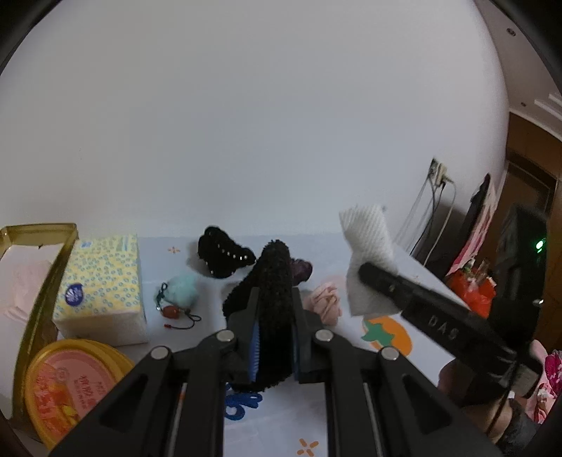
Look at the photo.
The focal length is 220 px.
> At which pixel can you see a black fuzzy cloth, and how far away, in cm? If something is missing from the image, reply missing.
274,281, 12.3 centimeters
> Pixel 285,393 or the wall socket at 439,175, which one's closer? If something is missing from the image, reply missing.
pixel 285,393
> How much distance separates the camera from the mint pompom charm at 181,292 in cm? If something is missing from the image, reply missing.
21.4
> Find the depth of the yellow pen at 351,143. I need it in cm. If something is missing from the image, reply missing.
missing
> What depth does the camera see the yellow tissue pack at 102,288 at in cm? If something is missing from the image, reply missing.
13.9
